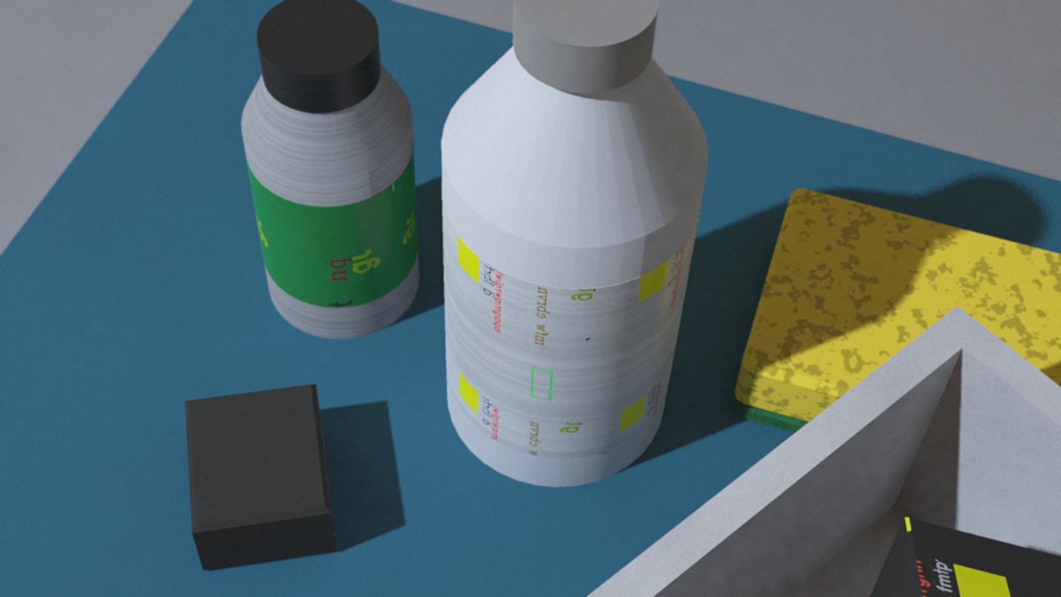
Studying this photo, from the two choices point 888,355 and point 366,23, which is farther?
point 888,355

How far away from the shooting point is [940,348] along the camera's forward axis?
13.71 inches

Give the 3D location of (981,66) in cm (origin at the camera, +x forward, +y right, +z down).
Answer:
(182.8, 54.6, -28.1)

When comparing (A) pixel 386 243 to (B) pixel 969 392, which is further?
(A) pixel 386 243

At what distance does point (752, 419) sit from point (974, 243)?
3.27 inches

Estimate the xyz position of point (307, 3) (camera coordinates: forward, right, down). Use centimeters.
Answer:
(38.0, -5.6, -7.4)

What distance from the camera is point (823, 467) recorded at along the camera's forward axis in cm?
33.3

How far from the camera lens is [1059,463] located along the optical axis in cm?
34.3

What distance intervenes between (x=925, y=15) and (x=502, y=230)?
5.451ft

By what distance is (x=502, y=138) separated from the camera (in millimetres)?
328

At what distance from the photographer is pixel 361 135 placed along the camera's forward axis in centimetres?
38.2

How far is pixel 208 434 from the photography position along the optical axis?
390 millimetres

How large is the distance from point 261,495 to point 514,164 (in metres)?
0.114

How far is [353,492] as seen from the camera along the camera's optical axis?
1.333 feet

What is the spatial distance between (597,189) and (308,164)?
0.300ft

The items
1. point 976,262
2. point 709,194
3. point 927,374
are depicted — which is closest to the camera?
point 927,374

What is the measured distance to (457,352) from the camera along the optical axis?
0.388 metres
